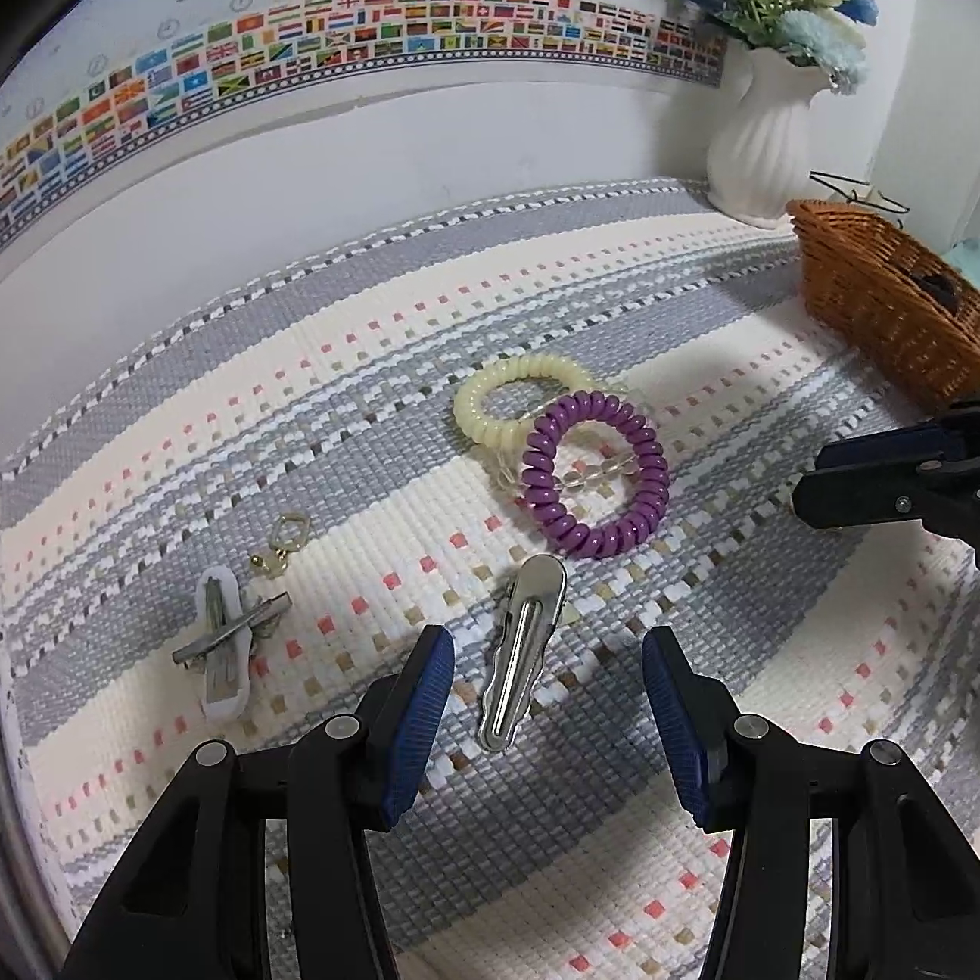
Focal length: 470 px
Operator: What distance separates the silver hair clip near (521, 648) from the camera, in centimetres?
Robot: Approx. 13 centimetres.
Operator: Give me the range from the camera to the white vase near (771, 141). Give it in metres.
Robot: Approx. 0.26 metres.
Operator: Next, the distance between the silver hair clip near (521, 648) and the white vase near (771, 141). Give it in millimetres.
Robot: Approx. 412 millimetres.
